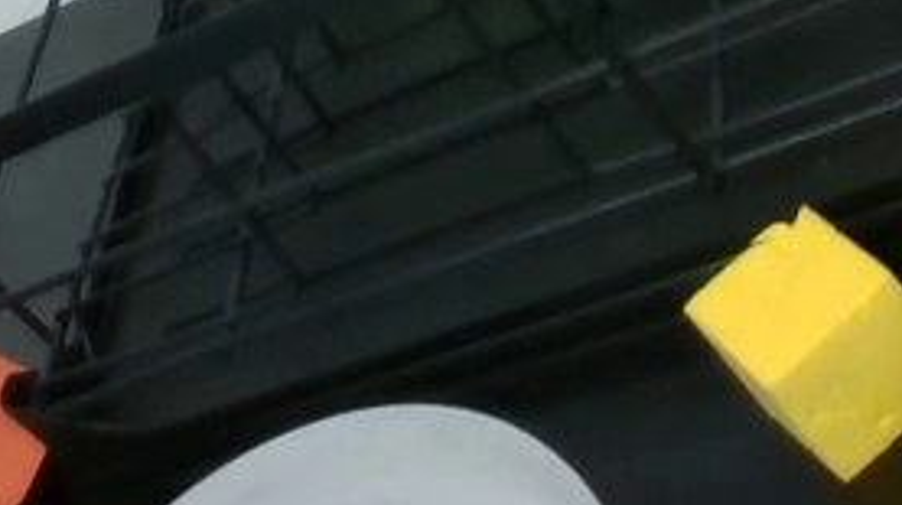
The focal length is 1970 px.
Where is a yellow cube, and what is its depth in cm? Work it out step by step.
Pixel: (815, 324)
Edge pixels: (760, 398), (894, 278)
Size in pixels = sqrt((894 - 760)^2 + (398 - 278)^2) = 180 px
Physical size ≈ 3.8 cm
Distance = focal length * physical size / size in pixels = 1970 * 3.8 / 180 = 41.6 cm
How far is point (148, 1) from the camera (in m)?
0.740
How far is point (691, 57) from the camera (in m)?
0.524
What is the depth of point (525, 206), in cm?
53.5
